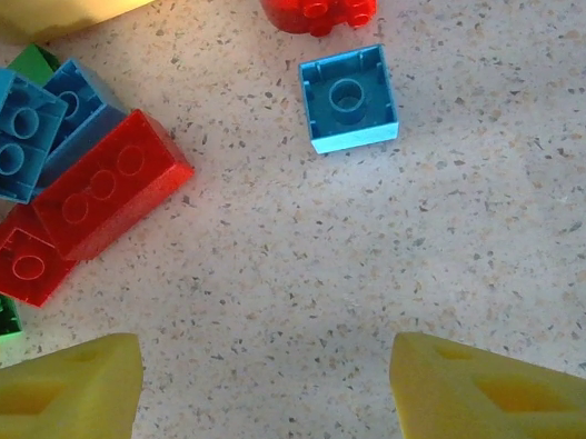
Q: How far left/right must the TCP travel to sit in line with the blue brick at x=349, y=100?
(A) left: 3cm
(B) right: 3cm
A: (B) right: 3cm
Q: Report the distance the blue brick at x=349, y=100 lies ahead of the fingertips along the gripper's heading.
(A) 27cm
(B) 16cm
(C) 10cm
A: (C) 10cm
Q: Looking through the gripper camera, what's the vertical distance between the gripper's aim line and the blue brick at x=349, y=100?
(A) down: 3cm
(B) up: 3cm
A: (B) up: 3cm
